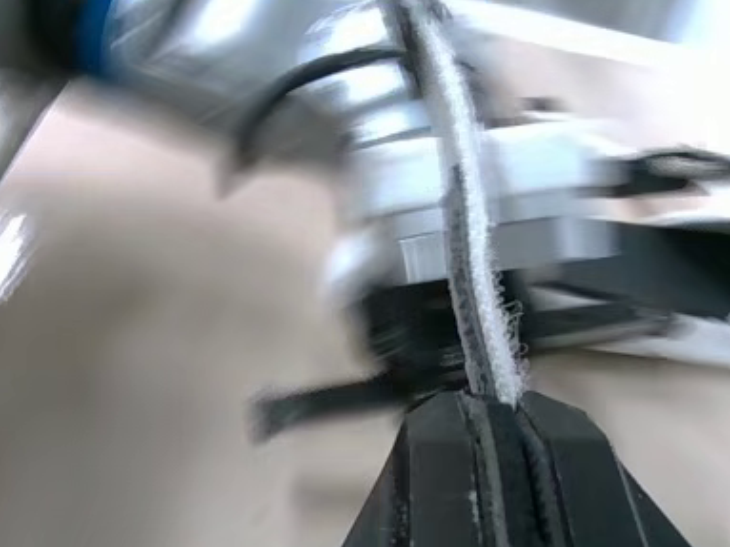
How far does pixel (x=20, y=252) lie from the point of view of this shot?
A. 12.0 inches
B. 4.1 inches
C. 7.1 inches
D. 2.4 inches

A. 12.0 inches

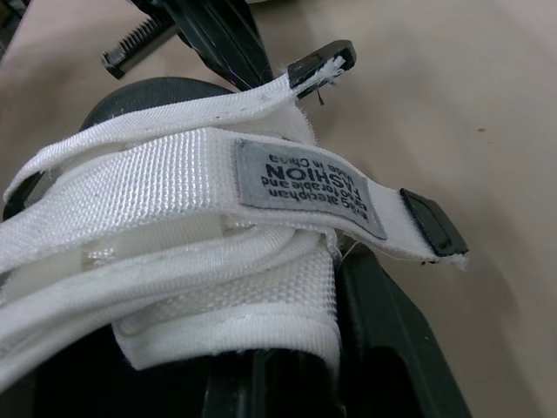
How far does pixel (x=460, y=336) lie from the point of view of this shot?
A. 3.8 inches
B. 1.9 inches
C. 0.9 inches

A. 3.8 inches

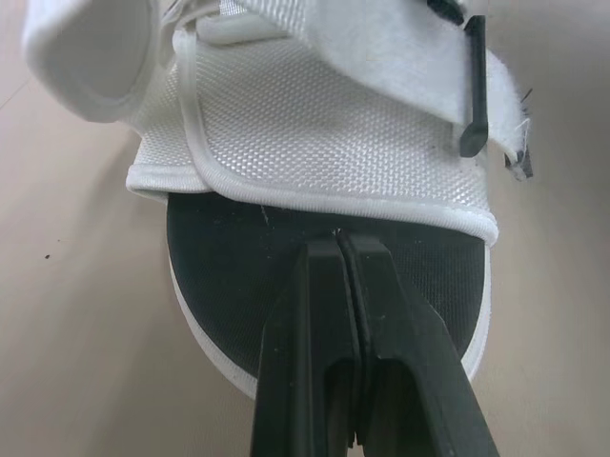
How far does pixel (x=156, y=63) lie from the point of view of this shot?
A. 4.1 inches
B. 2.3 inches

A. 4.1 inches

